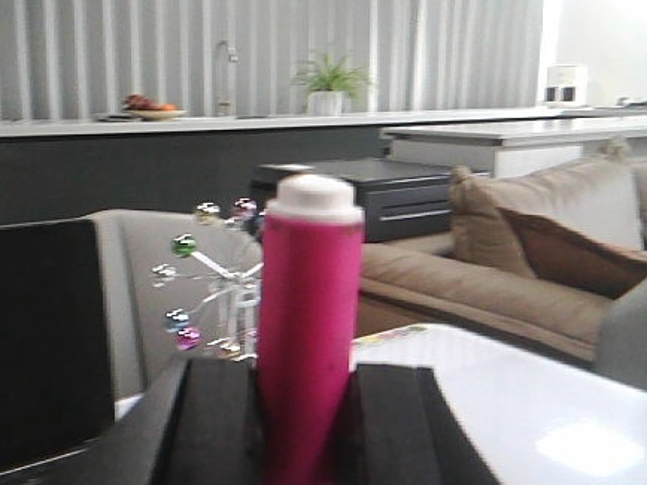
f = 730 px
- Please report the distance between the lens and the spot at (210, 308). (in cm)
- 77.9 cm.
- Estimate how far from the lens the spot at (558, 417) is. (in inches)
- 29.9 in.
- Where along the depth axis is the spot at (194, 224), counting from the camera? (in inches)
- 40.3 in.
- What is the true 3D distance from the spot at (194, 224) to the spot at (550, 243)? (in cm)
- 85.8 cm.
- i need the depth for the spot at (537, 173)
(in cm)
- 215.9 cm.
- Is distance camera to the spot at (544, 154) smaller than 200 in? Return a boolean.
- True
